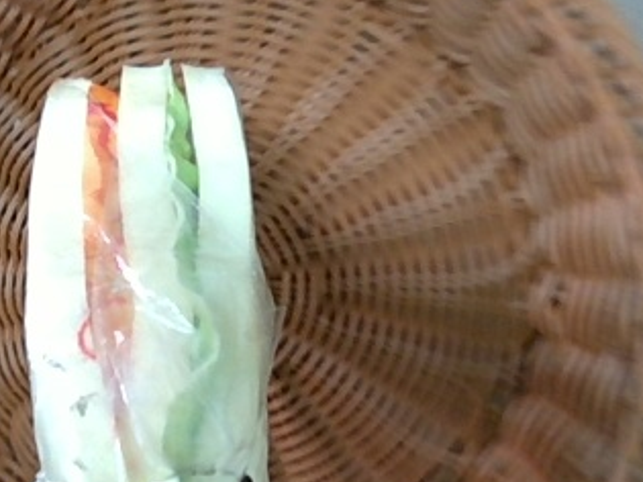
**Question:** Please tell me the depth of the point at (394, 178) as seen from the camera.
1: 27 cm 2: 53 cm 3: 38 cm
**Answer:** 1

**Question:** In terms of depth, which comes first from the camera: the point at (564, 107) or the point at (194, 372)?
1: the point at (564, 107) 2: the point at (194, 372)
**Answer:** 2

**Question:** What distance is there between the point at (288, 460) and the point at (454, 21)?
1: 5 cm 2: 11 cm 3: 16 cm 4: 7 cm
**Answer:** 3

